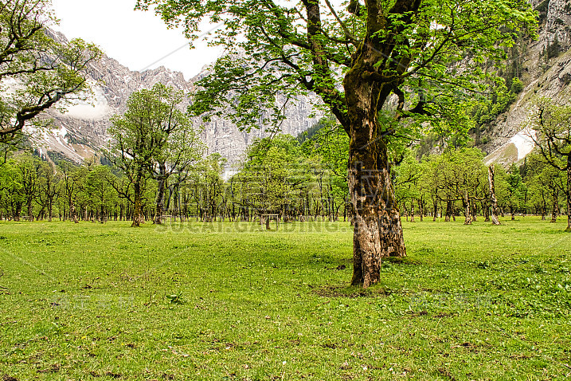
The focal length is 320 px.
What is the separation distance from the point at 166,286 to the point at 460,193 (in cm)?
6101

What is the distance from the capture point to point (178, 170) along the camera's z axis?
2147 inches

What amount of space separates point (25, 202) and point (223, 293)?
8964 cm

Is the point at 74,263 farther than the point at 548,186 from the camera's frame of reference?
No

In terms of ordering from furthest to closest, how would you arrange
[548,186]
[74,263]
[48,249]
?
[548,186] > [48,249] > [74,263]

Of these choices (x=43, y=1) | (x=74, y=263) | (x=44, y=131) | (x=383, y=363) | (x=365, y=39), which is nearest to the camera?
(x=383, y=363)

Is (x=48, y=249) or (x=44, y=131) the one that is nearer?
(x=48, y=249)

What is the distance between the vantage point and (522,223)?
5568 centimetres

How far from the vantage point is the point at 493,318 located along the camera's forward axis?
320 inches

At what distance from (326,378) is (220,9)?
15.5 m

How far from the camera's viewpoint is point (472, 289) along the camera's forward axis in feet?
36.4

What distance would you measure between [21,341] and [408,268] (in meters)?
14.6

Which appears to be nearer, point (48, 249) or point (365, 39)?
point (365, 39)

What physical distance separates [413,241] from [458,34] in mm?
21569

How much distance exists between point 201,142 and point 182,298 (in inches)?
2063

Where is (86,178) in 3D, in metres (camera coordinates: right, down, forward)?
(-45.35, -2.62, 70.94)

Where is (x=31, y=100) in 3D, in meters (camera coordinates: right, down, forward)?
(-23.18, -8.23, 28.41)

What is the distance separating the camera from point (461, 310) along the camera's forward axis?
29.1 feet

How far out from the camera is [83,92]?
95.1 feet

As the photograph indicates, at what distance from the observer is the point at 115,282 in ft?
39.2

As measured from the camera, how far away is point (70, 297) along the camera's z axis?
9.53 metres

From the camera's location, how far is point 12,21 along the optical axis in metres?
24.3

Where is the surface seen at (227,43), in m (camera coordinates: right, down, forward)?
(-2.94, -7.37, 16.08)
